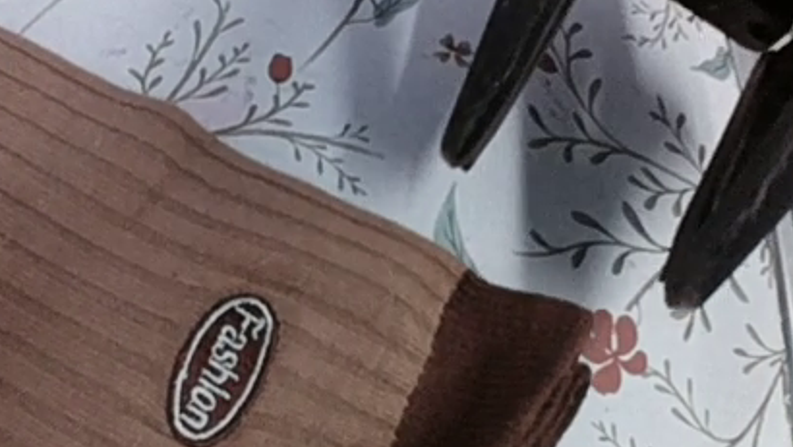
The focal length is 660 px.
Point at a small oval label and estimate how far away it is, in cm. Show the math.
Position in the image: (223, 358)
Endpoints: (182, 351), (257, 388)
Size in the image = √((257 − 182)² + (388 − 351)²) = 84 px
Physical size ≈ 1.3 cm
Depth = focal length × physical size / size in the image = 660 × 1.3 / 84 = 10.2 cm
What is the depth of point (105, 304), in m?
0.099
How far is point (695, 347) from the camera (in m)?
0.143
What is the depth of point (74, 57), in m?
0.123
